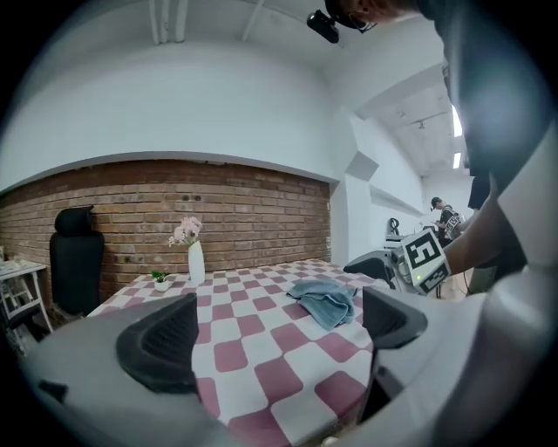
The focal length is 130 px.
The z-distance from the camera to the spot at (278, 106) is 81.2 centimetres.
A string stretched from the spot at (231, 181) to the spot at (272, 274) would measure 63.6 centimetres.
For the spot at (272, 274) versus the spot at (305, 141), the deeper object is the spot at (305, 141).
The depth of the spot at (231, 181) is 79.9 centimetres.
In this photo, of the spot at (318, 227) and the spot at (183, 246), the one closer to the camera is the spot at (183, 246).
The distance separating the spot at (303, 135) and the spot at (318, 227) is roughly 76.9 centimetres.
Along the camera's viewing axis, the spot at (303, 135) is 90.7 centimetres out.
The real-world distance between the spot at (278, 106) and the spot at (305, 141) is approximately 36.5 centimetres.
